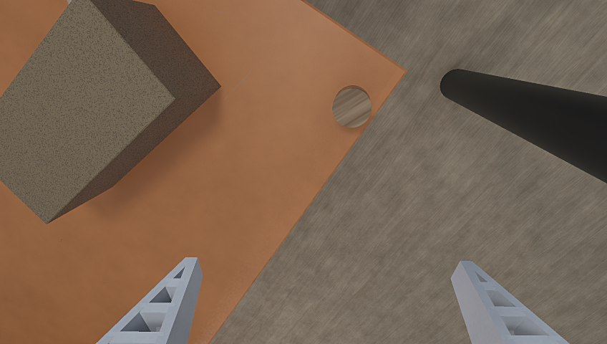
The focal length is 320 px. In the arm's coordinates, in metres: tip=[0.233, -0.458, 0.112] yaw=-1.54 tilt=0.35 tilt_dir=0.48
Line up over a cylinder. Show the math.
Cylinder: at (351, 106)
Where the gripper would land: (345, 132)
Error right in the image ≈ 0.004 m
Error up in the image ≈ 0.029 m
Image right, in the arm's axes = (cos(yaw), sin(yaw)) = (cos(-1.54), sin(-1.54)) = (0.031, -1.000)
Image up, in the arm's axes = (-sin(yaw), cos(yaw)) = (1.000, 0.031)
Move = error right × image right + error up × image up = 0.004 × (0.031, -1.000) + 0.029 × (1.000, 0.031) = (0.029, -0.003) m
Goal = tip + move = (0.233, -0.458) + (0.029, -0.003) = (0.262, -0.461) m
Distance to move = √(0.029² + (-0.003)²) = 0.029 m
Already lined up (within 0.02 m)? 0.029 ≥ 0.02, so no
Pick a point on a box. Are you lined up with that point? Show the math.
Box: at (95, 102)
Where the gripper would land: (345, 132)
Error right in the image ≈ -0.184 m
Error up in the image ≈ 0.034 m
Image right, in the arm's axes = (cos(yaw), sin(yaw)) = (cos(-1.54), sin(-1.54)) = (0.031, -1.000)
Image up, in the arm's axes = (-sin(yaw), cos(yaw)) = (1.000, 0.031)
Move = error right × image right + error up × image up = -0.184 × (0.031, -1.000) + 0.034 × (1.000, 0.031) = (0.028, 0.185) m
Goal = tip + move = (0.233, -0.458) + (0.028, 0.185) = (0.261, -0.273) m
Distance to move = √(0.028² + 0.185²) = 0.187 m
Lined up (within 0.02 m)? 0.187 ≥ 0.02, so no
